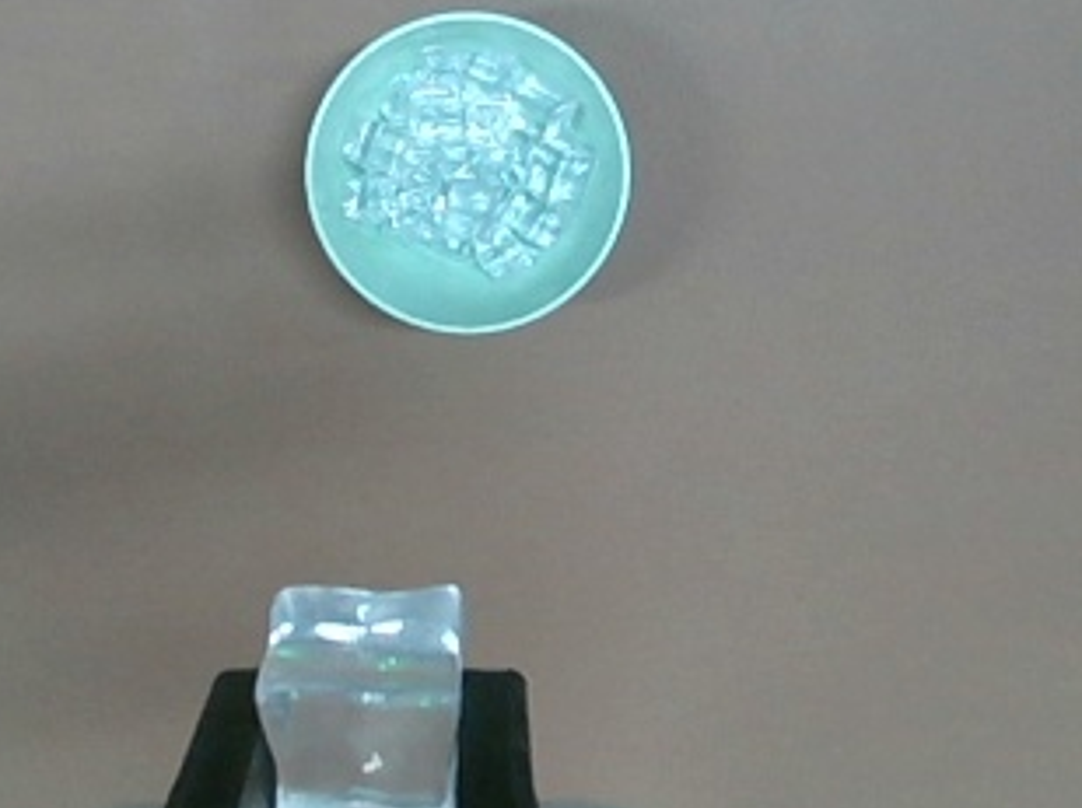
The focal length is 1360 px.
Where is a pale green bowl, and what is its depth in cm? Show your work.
Pixel: (404, 281)
Endpoints: (353, 59), (578, 284)
Apparent size = √((578 − 353)² + (284 − 59)²) = 318 px
True size ≈ 13.4 cm
Depth = focal length × true size / apparent size = 1360 × 13.4 / 318 = 57.3 cm
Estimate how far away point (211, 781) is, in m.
0.132
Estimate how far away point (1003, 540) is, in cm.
64.3
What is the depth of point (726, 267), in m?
0.619
